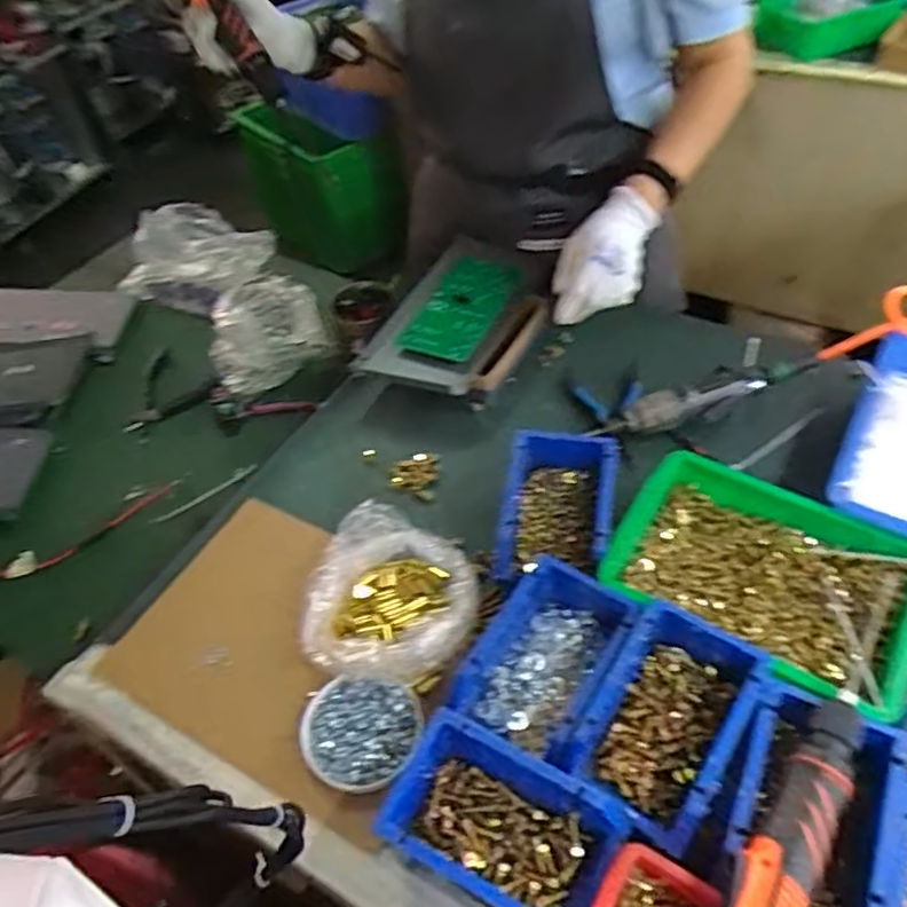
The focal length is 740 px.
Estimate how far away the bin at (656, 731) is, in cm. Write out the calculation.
Edge pixels: (744, 646), (637, 838)
Real size ≈ 17.3 cm
Size in pixels = √((744 - 637)² + (838 - 646)²) = 220 px
Distance = focal length · real size / size in pixels = 740 · 17.3 / 220 = 58.2 cm
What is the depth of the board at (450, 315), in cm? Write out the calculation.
Edge pixels: (519, 255), (417, 386)
Real size ≈ 21.2 cm
Size in pixels = √((519 - 417)² + (386 - 255)²) = 166 px
Distance = focal length · real size / size in pixels = 740 · 21.2 / 166 = 94.5 cm
